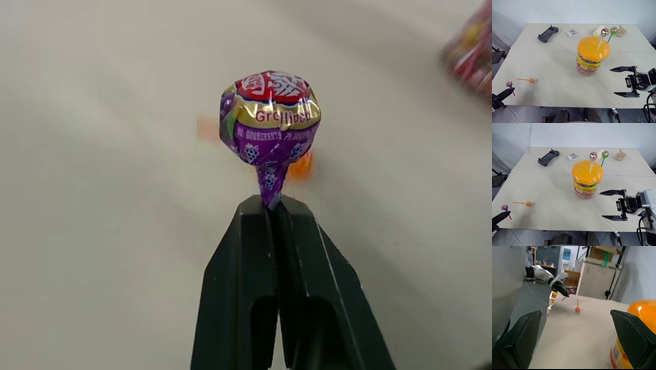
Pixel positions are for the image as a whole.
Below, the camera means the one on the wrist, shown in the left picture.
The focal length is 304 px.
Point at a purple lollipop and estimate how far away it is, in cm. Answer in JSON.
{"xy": [271, 122], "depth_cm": 8.0}
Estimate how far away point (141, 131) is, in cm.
16.9
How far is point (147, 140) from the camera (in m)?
0.167
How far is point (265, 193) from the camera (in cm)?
8.9
